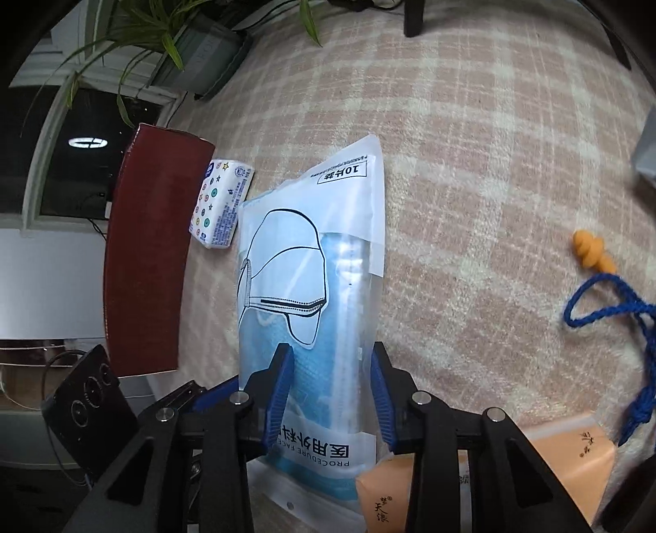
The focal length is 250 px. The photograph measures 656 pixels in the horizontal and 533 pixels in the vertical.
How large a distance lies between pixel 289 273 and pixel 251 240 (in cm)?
4.6

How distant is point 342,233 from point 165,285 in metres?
0.277

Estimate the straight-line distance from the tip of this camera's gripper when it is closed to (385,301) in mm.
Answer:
40

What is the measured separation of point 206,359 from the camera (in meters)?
0.253

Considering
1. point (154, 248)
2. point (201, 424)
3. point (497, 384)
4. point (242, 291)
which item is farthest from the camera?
point (154, 248)

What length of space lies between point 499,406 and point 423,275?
0.078 metres

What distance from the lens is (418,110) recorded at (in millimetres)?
117

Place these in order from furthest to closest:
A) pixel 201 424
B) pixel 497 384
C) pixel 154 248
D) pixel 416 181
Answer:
pixel 154 248, pixel 416 181, pixel 497 384, pixel 201 424

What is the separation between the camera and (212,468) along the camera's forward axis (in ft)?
0.152

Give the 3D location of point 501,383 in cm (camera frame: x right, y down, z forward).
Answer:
(8.2, 4.7, 9.3)

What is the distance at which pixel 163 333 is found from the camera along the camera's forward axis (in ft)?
0.975

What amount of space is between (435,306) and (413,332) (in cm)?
1.7

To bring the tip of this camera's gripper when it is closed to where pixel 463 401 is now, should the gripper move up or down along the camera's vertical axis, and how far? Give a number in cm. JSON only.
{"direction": "down", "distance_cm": 2.1}

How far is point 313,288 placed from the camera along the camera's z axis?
127mm

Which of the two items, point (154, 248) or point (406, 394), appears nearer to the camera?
point (406, 394)

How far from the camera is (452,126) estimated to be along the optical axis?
10.7 cm

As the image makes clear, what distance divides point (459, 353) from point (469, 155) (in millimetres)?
100

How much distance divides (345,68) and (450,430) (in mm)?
235

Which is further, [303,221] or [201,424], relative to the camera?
[303,221]

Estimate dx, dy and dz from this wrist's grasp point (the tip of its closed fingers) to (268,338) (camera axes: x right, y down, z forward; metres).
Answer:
(-0.036, -0.006, 0.010)

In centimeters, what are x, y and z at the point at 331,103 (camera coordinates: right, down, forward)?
(0.2, -13.6, 15.5)

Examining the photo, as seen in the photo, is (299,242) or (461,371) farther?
(299,242)

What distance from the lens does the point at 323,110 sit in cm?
16.0

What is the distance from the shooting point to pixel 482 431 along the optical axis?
0.202 ft

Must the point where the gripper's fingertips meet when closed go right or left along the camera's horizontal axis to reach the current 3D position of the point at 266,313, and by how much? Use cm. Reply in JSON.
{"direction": "left", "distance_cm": 3.7}

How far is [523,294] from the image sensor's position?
9.0 cm

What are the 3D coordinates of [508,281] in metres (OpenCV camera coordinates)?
(0.081, -0.001, 0.094)
